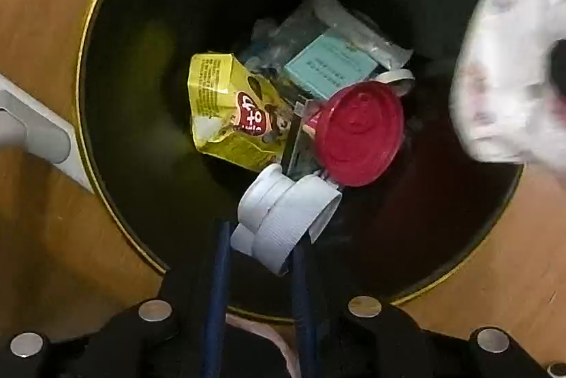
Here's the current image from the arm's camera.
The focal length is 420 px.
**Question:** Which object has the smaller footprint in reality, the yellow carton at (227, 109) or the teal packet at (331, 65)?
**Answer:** The teal packet.

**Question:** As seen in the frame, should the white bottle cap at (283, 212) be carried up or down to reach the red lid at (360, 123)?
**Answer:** Up.

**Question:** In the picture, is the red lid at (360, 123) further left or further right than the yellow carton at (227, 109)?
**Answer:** Right.

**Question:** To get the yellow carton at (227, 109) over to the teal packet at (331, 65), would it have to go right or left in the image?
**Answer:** Right.

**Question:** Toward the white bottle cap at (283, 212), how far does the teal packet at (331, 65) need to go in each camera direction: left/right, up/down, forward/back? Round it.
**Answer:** 2 inches to the left, 3 inches down and 9 inches back.

